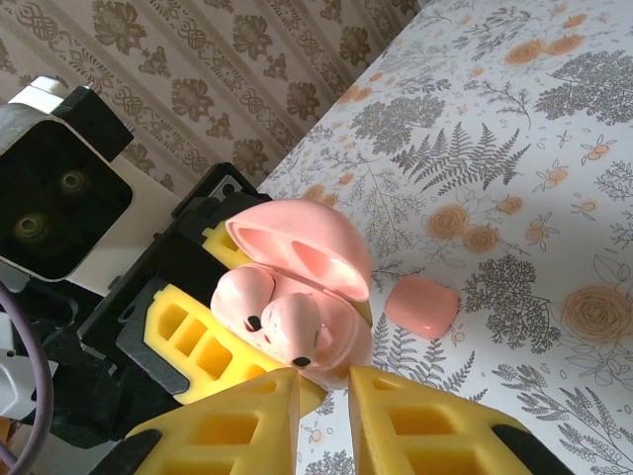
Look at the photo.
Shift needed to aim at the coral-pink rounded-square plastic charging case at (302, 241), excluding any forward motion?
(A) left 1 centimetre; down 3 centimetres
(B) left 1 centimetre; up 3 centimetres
B
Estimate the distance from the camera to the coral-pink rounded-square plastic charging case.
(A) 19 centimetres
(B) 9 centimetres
B
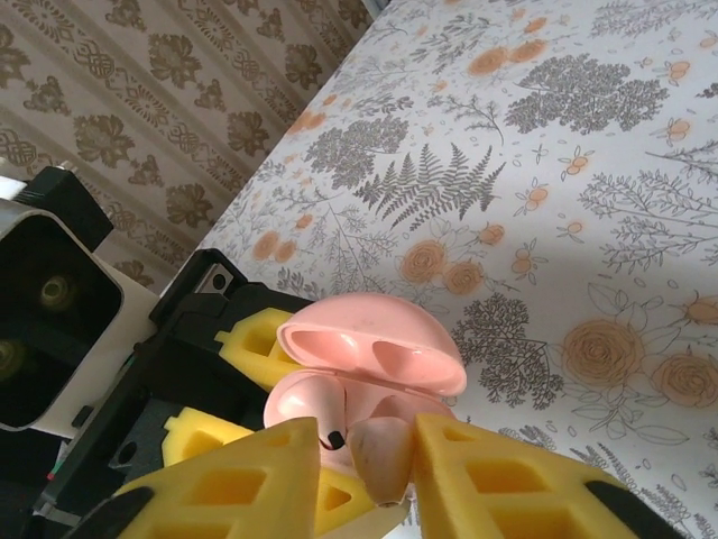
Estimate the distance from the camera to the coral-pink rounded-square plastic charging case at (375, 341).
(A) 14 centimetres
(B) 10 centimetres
B
